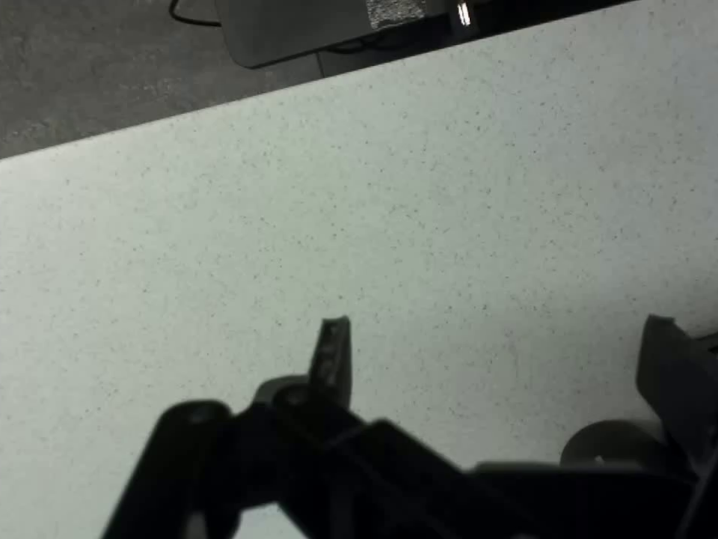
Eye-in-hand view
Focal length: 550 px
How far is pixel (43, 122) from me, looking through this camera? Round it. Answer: Approx. 128 centimeters
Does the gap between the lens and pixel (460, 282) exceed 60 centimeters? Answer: No
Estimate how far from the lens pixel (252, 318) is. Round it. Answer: Approx. 40 centimeters
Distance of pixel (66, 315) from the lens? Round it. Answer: Approx. 42 centimeters
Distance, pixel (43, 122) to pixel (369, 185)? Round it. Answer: Approx. 119 centimeters
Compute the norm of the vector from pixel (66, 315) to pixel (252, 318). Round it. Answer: Approx. 14 centimeters
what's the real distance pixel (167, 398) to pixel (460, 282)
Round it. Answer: Approx. 24 centimeters
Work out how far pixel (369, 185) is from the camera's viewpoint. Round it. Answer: Approx. 37 centimeters
